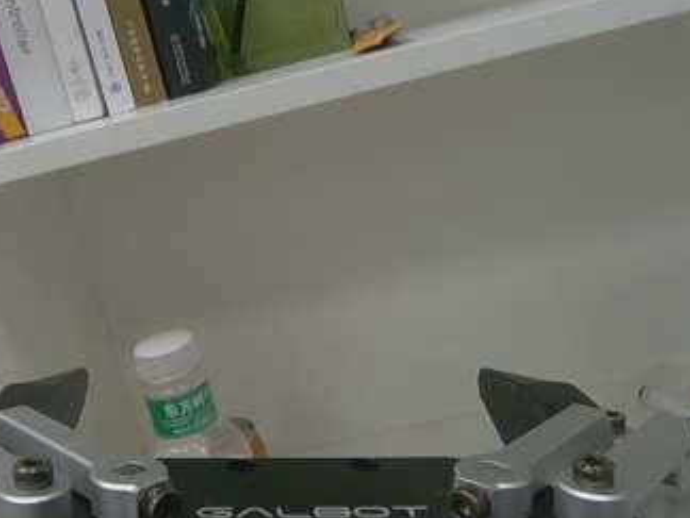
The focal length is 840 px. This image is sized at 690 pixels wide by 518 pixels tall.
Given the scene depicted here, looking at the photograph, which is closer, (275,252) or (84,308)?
(84,308)

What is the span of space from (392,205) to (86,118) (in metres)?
0.30

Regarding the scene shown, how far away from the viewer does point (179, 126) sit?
446 millimetres

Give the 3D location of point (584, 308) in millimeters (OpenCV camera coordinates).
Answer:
(201, 40, 747)

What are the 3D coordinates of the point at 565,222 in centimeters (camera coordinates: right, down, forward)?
(18.1, -3.1, 72.5)

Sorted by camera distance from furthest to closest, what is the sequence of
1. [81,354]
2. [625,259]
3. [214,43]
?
1. [625,259]
2. [81,354]
3. [214,43]

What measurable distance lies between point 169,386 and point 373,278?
0.857 feet

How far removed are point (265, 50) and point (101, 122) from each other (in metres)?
0.13

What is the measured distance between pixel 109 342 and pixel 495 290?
0.33 meters

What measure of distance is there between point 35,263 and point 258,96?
0.23 meters

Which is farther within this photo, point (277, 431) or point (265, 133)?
point (277, 431)

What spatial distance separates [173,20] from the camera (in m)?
0.48

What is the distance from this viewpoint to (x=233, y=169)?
2.273ft

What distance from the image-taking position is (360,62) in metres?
0.45

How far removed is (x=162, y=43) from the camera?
482 mm

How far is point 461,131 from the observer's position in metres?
0.70

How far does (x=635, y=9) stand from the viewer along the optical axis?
0.45m

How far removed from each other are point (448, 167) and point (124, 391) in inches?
13.44

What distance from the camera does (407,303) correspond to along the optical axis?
73.6cm

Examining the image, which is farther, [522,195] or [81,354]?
[522,195]

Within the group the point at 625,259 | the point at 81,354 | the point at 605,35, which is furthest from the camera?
the point at 625,259

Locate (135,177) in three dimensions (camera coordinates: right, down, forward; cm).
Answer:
(-17.7, -6.8, 68.9)

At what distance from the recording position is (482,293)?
0.74m
